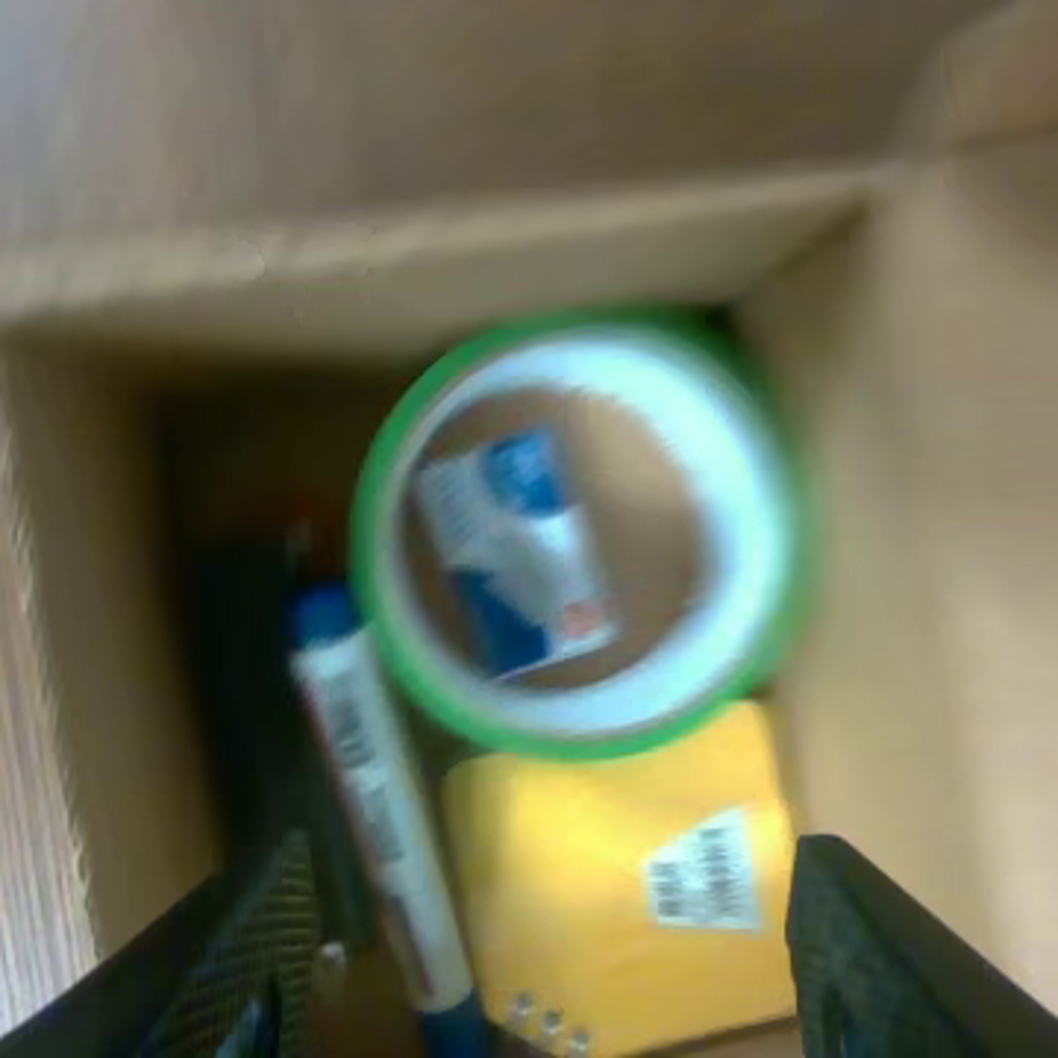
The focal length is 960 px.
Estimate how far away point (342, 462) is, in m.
0.23
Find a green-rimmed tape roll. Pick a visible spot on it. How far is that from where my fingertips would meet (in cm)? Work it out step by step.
Where the fingertips would meet: pixel (553, 877), depth ≈ 9.5 cm
Green-rimmed tape roll: pixel (639, 357), depth ≈ 19.4 cm
Ahead = object depth − fingertip depth = 19.4 − 9.5 = 9.9 cm
Right of the fingertips ≈ 1.7 cm
Down from the fingertips ≈ -6.9 cm
Total distance = √(ahead² + right² + down²) = √(9.9² + 1.7² + (-6.9)²) = 12.2 cm
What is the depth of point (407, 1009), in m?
0.22
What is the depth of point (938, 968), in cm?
6.6
